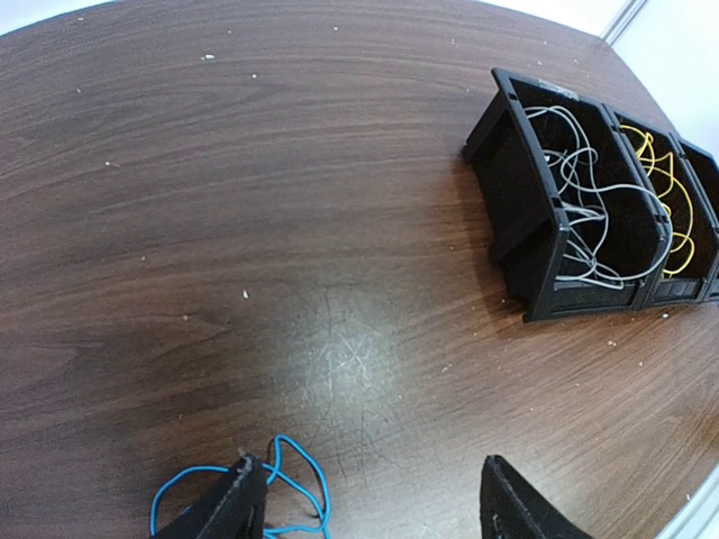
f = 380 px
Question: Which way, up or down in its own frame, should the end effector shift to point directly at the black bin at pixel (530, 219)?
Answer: Go up.

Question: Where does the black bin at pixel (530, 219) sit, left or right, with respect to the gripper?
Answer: Right for the black bin at pixel (530, 219).

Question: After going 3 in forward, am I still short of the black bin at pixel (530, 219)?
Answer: Yes

